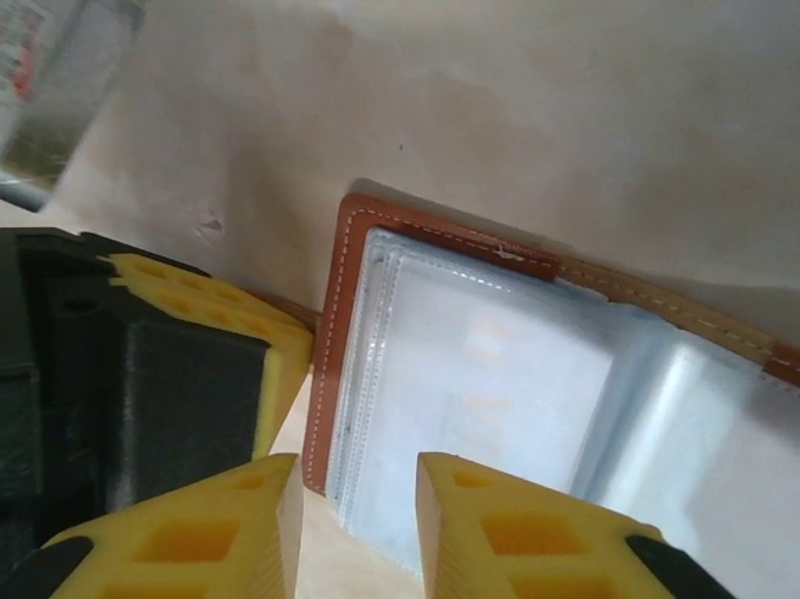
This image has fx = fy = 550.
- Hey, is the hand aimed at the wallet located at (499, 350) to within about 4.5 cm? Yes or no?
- yes
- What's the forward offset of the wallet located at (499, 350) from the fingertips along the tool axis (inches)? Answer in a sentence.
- The fingertips would come level with the wallet located at (499, 350) after a forward move of 1.5 in.
